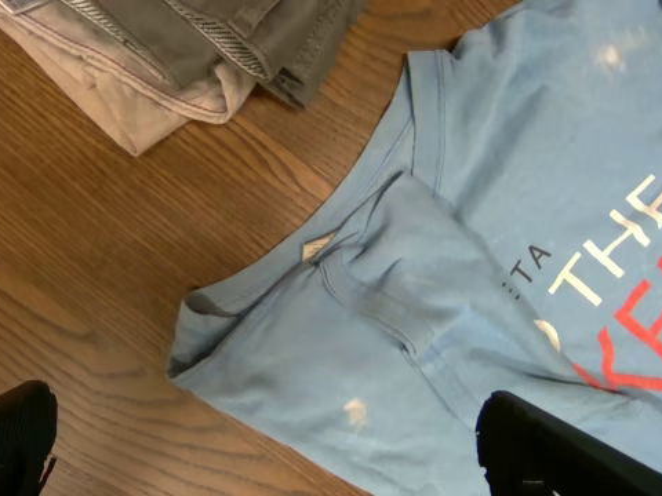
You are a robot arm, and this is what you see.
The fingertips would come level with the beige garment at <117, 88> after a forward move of 7.5 inches.
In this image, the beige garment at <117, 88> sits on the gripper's left.
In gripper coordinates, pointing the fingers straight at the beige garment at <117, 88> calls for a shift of 3.3 inches to the left and 1.7 inches up.
